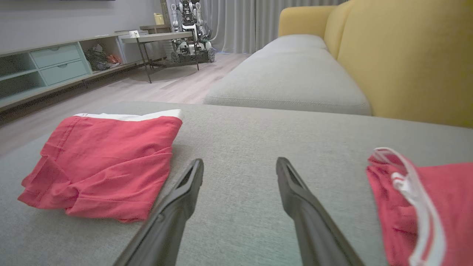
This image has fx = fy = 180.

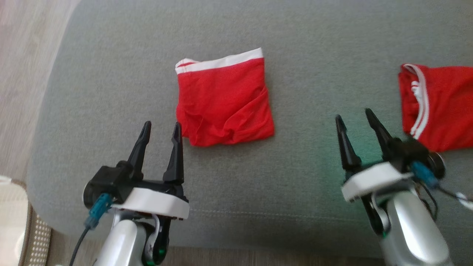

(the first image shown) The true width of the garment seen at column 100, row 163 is 6.3 inches.
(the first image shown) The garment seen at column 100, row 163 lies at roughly 8.7 inches from the camera.
